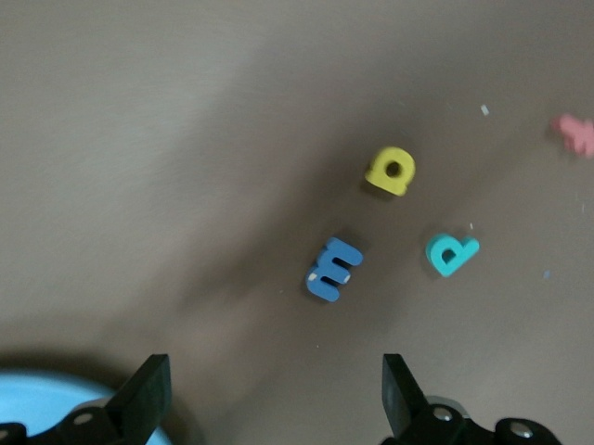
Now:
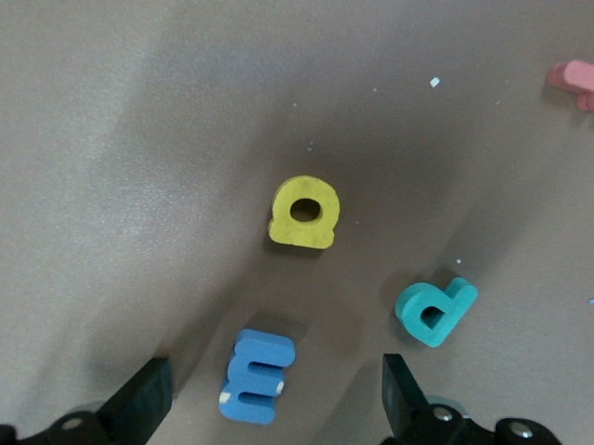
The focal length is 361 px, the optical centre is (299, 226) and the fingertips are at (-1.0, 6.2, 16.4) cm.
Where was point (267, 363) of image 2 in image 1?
[344, 260]
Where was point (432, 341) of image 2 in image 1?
[445, 272]
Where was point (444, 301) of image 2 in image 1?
[457, 247]
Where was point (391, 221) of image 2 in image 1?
[439, 189]
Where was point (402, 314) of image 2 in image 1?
[430, 250]
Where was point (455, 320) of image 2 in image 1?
[461, 261]
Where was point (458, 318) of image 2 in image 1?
[463, 260]
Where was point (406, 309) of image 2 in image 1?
[434, 248]
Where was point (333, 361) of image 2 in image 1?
[382, 271]
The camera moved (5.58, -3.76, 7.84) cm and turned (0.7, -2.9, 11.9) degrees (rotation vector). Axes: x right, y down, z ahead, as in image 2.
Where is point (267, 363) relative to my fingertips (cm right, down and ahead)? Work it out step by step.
In image 1: (344, 260)
Lens distortion: small
Without the rotation = (344, 260) rotated by (-0.7, 2.9, -11.9) degrees = (369, 253)
Disparity in y = 253 - 363 = -110 px
Pixels from centre = 253 - 226 = 27 px
Depth = (focal length * move down - pixels from centre * move ahead) / disparity = (361 * (-3.76) - 27 * 7.84) / (-110) = (-1357.36 - 211.68) / (-110) = -1569.04 / (-110) = 14.3 cm
Right of the camera = (x - centre x) * depth / focal length = (267 - 299) * 14.3 / 361 = -1.3 cm
Down from the camera = (y - centre y) * depth / focal length = (363 - 226) * 14.3 / 361 = 5.4 cm
From the fingertips = (right, down, depth) - fingertips = (-1.3, 5.4, 14.3) - (-1.0, 6.2, 16.4) = (-0.3, -0.8, -2.1) cm
If I closed now, would that point be between the fingertips? yes
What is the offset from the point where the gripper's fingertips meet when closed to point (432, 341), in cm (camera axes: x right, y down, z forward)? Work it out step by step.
In image 1: (445, 272)
Lens distortion: small
Without the rotation = (445, 272) rotated by (-0.7, 2.9, -11.9) degrees = (474, 244)
Disparity in y = 244 - 341 = -97 px
Pixels from centre = 244 - 226 = 18 px
Depth = (focal length * move down - pixels from centre * move ahead) / disparity = (361 * (-3.76) - 18 * 7.84) / (-97) = (-1357.36 - 141.12) / (-97) = -1498.48 / (-97) = 15.4 cm
Right of the camera = (x - centre x) * depth / focal length = (432 - 299) * 15.4 / 361 = 5.7 cm
Down from the camera = (y - centre y) * depth / focal length = (341 - 226) * 15.4 / 361 = 4.9 cm
From the fingertips = (right, down, depth) - fingertips = (5.7, 4.9, 15.4) - (-1.0, 6.2, 16.4) = (6.7, -1.3, -1.0) cm
If I closed now, would that point be between the fingertips? no
